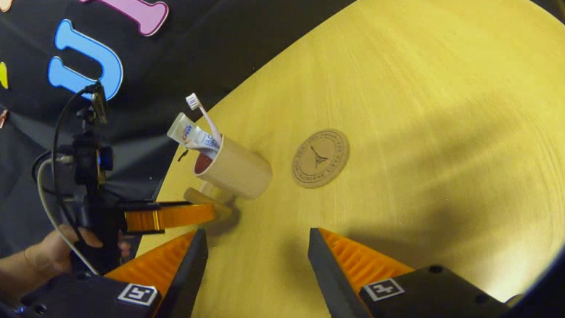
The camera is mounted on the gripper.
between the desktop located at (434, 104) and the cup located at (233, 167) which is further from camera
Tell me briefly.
The cup is more distant.
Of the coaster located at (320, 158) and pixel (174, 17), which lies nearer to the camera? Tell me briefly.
The coaster located at (320, 158) is closer to the camera.
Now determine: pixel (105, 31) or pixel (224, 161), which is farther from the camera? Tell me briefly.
pixel (105, 31)
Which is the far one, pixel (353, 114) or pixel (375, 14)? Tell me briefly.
Pixel (375, 14) is further away.
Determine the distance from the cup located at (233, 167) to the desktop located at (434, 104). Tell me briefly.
I'd say 255 millimetres.
